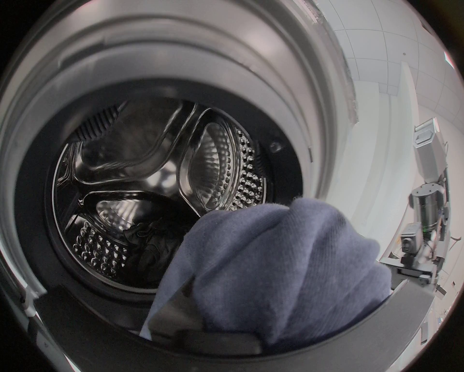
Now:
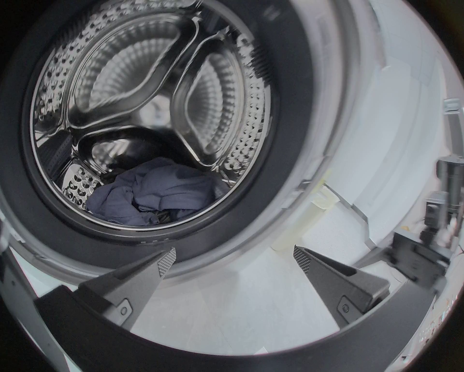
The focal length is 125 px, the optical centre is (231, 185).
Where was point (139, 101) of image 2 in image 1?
[148, 169]
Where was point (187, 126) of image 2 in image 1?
[190, 189]
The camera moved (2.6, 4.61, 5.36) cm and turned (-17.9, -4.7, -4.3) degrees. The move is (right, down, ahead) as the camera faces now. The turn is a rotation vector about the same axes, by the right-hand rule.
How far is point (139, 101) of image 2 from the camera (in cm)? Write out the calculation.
In image 1: (148, 169)
Lens distortion: too large to triangulate
Estimated depth ≈ 20.1 cm
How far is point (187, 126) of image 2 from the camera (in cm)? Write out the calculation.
In image 1: (190, 189)
Lens distortion: too large to triangulate
Estimated depth ≈ 29.6 cm
